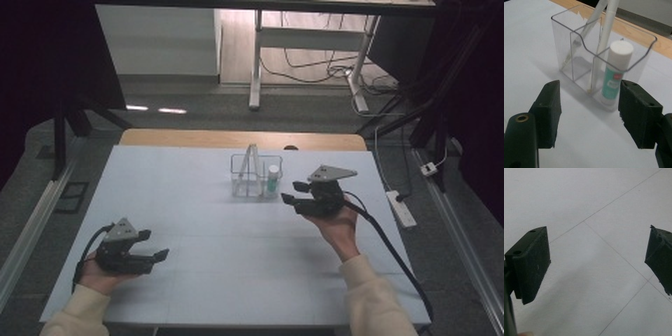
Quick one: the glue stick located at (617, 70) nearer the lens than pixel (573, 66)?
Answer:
Yes.
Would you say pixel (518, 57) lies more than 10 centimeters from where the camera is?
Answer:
Yes.
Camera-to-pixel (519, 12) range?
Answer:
42.5 centimeters.
